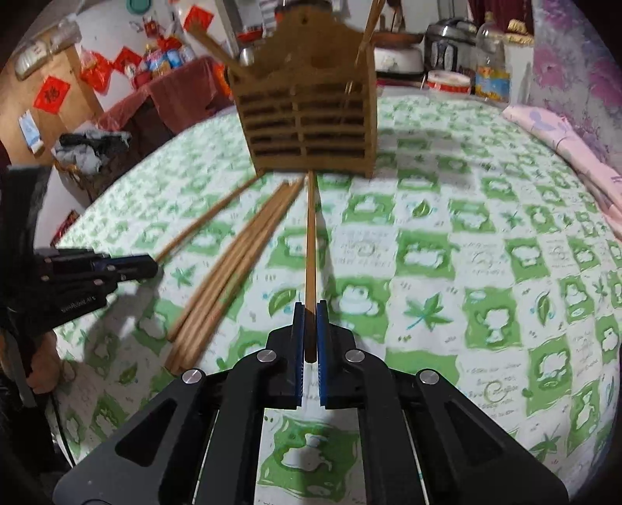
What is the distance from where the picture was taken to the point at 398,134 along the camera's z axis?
302mm

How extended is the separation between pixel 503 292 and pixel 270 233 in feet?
0.616

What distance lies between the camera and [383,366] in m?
0.069

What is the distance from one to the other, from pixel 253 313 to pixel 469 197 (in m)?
0.212

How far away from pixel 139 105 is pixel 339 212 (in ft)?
6.053

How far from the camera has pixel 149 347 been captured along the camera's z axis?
0.138 meters

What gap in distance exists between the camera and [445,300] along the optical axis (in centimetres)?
13.1

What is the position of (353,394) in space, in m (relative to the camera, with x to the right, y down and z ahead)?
(0.013, 0.045, 0.063)

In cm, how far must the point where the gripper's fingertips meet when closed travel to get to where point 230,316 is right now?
6.1

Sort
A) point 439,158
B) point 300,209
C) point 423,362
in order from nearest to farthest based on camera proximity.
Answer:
1. point 423,362
2. point 300,209
3. point 439,158

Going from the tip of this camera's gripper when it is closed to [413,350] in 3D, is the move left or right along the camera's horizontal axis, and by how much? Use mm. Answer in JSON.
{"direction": "right", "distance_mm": 55}

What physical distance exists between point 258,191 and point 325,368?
0.215m

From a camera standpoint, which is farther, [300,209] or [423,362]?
[300,209]

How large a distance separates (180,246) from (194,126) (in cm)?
60.9

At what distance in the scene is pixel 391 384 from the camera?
0.198 feet

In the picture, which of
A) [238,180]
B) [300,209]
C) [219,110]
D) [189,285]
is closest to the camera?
[189,285]

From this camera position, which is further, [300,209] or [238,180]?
[238,180]

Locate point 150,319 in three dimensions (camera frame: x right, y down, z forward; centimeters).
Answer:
(-13.1, 5.8, 15.6)

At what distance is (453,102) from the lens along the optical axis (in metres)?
0.411

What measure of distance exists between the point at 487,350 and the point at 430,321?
4.2 cm

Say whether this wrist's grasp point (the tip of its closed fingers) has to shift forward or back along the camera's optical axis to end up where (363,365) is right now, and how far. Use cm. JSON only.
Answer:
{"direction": "back", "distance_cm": 5.9}

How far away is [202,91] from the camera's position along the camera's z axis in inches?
61.13

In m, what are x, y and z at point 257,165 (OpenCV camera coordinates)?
(-0.065, -0.101, 0.271)

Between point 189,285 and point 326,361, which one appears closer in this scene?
point 326,361

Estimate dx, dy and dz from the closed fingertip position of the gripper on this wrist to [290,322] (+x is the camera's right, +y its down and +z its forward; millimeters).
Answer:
(-14, 9, 14)

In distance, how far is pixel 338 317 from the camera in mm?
140

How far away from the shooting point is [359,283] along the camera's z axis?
0.501ft
